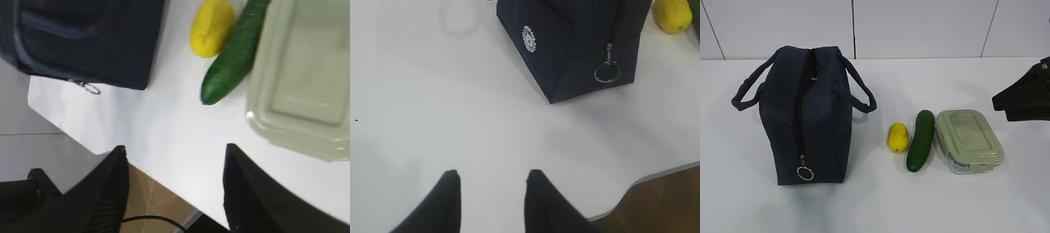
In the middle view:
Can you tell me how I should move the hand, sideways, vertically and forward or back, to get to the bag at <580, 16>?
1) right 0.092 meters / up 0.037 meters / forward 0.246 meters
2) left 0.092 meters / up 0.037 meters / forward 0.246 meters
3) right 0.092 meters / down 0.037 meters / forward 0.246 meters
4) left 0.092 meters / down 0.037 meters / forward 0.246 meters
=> 1
